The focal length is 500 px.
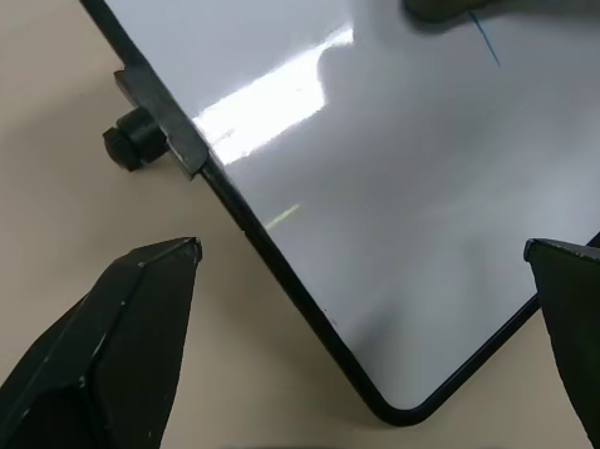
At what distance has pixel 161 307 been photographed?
83mm

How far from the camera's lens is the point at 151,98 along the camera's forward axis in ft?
0.419

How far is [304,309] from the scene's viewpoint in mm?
135

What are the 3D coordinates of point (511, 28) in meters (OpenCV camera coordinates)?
(0.070, -0.065, 0.157)

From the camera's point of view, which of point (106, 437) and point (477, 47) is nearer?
point (106, 437)

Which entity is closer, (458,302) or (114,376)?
(114,376)

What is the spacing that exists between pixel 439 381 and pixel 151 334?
9.5 centimetres

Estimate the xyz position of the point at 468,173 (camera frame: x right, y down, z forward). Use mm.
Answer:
(52, -16, 150)

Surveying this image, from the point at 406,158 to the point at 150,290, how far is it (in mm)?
92

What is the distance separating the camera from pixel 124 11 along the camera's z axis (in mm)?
129

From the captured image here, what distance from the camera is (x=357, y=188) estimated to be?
0.141 metres

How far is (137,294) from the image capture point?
7.3 cm

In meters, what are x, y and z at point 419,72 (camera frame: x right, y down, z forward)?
(0.037, -0.047, 0.149)

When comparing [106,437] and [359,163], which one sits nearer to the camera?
[106,437]

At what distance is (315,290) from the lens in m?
0.135

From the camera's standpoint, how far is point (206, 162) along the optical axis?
0.131 meters

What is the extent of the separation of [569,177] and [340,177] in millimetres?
80

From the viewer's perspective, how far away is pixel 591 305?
80 mm

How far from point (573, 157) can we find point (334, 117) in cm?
8.4

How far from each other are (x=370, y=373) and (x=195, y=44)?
10.2cm

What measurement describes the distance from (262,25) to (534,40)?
9.1 centimetres
